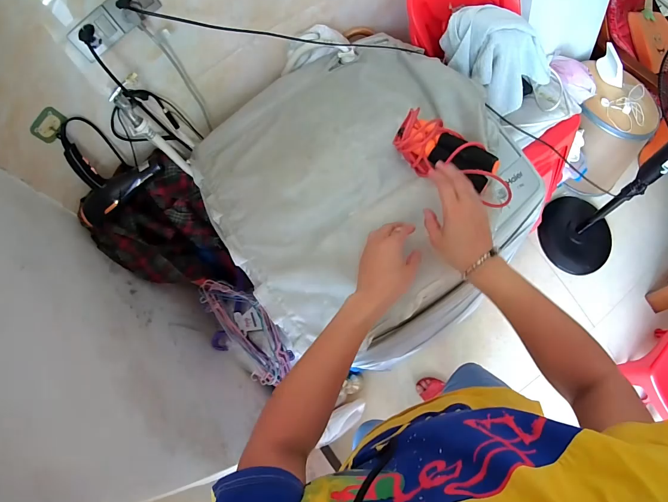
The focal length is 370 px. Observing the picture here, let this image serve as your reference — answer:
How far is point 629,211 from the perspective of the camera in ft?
4.18

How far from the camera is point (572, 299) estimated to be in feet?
4.24

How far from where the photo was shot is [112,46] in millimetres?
544

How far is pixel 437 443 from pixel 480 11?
2.507ft

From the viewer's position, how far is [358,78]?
708 mm

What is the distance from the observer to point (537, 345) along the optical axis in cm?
38.6

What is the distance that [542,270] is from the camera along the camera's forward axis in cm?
137.1

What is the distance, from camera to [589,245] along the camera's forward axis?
128.1 centimetres

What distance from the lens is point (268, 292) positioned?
618 mm

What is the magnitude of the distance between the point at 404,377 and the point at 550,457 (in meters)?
1.18

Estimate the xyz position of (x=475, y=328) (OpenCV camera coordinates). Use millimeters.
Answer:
(534, 288, 1287)

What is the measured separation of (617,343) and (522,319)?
1250 mm

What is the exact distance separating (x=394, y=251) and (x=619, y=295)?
135.2 centimetres

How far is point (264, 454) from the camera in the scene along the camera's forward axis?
0.33 metres

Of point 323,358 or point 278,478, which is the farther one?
point 323,358

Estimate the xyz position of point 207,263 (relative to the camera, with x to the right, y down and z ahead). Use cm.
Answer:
(-40.2, 3.5, 112.1)

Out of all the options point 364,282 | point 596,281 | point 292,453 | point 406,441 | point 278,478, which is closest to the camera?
point 278,478

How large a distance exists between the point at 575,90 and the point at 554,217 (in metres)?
0.62

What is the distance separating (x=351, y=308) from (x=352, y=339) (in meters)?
0.04

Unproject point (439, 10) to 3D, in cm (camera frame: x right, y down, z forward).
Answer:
(24.4, -60.3, 73.7)

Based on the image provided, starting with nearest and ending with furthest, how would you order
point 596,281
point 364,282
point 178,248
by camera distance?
point 364,282
point 178,248
point 596,281

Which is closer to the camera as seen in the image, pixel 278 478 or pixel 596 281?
pixel 278 478

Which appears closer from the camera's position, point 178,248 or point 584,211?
point 178,248
